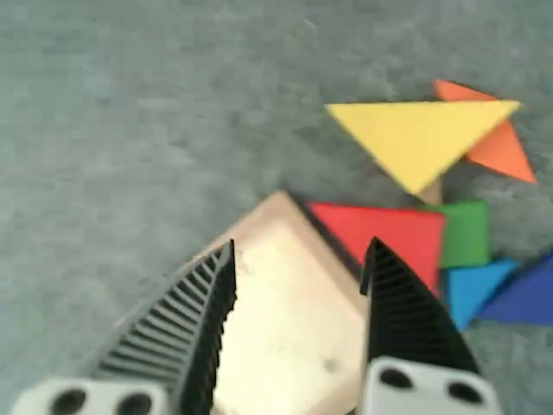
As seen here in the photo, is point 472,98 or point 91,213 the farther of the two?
point 91,213

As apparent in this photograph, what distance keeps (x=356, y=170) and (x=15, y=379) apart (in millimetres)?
249

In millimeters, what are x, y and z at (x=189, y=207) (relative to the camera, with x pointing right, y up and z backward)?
(-52, 1, -235)

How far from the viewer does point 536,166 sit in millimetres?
214

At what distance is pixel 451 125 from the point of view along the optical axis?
0.678 feet

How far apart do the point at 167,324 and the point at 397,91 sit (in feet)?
0.62

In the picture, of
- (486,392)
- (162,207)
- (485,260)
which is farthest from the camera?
(162,207)

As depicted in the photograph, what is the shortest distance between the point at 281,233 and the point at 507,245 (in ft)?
0.41

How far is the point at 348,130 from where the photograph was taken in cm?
22.8

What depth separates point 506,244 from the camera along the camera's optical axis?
0.21 m

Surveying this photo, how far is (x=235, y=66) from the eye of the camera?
236 millimetres

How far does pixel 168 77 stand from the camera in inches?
9.47

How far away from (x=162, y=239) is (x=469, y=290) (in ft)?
0.58

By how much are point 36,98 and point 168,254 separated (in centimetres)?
13.5

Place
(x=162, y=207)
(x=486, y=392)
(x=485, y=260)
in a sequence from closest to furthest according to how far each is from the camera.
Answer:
1. (x=486, y=392)
2. (x=485, y=260)
3. (x=162, y=207)

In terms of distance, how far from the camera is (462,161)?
0.22 m

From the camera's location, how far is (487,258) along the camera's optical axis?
0.21m

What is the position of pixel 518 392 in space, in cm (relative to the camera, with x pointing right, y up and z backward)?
(13.3, -10.1, -21.3)

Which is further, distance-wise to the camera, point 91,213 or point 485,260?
point 91,213

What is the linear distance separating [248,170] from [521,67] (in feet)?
0.54

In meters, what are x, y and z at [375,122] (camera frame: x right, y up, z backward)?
(0.056, 0.048, -0.219)

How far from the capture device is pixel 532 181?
0.699 feet
